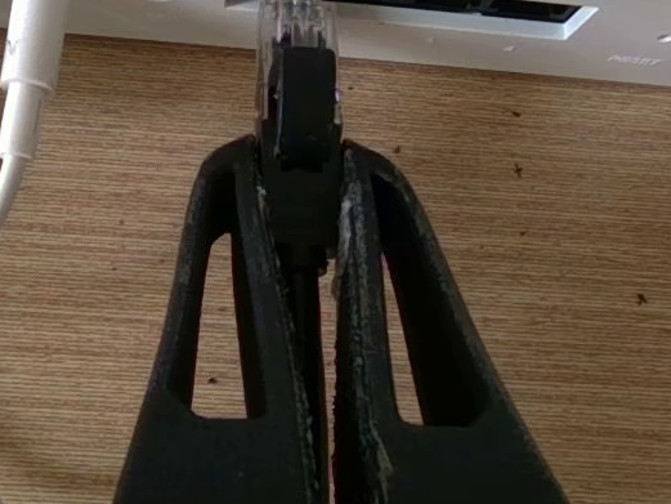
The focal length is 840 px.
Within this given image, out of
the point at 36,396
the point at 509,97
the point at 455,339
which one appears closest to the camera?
the point at 455,339

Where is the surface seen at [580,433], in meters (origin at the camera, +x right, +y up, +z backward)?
(0.038, -0.029, -0.141)

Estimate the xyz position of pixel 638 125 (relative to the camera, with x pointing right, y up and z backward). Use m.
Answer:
(0.052, 0.022, -0.153)

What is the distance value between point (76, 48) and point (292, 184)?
0.05 metres

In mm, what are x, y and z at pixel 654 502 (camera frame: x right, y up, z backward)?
(49, -39, -142)

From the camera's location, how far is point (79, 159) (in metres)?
0.13

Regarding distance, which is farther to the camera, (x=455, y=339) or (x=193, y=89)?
(x=193, y=89)

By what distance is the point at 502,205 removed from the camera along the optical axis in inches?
5.69

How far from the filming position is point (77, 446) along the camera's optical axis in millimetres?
125

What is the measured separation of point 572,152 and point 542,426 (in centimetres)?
4.6

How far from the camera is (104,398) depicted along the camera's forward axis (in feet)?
0.42

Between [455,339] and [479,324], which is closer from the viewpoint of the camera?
[455,339]

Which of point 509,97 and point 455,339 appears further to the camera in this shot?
point 509,97

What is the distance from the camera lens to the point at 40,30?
0.11m

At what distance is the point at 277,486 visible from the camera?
0.252 ft

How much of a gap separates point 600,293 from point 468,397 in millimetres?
62

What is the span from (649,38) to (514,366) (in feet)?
0.18

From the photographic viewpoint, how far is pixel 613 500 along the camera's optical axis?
14.0 centimetres

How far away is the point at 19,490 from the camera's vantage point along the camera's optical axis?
12.3 centimetres

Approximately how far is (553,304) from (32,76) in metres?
0.09

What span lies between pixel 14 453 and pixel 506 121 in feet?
0.32

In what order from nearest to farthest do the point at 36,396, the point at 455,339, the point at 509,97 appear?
the point at 455,339
the point at 36,396
the point at 509,97

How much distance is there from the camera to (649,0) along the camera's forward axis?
0.12m
